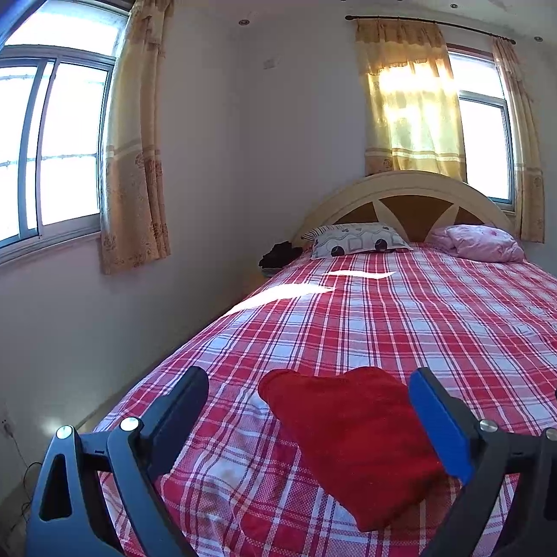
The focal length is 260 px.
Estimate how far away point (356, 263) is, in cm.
131.7
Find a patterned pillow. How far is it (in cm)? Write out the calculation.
Position in the image: (357, 240)
Edges: (311, 243), (399, 234)
Span in pixels = sqrt((399 - 311)**2 + (243 - 234)**2) = 88 px
True span ~ 54.3 cm
Distance from the camera = focal length * true span / span in pixels = 260 * 54.3 / 88 = 160.4 cm
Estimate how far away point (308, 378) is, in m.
0.393
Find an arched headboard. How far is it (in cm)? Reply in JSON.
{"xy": [407, 193], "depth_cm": 173.6}
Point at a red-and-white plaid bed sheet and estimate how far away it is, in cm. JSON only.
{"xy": [454, 308], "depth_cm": 72.5}
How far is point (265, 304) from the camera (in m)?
0.845
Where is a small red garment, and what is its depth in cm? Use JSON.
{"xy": [356, 441], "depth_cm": 27.4}
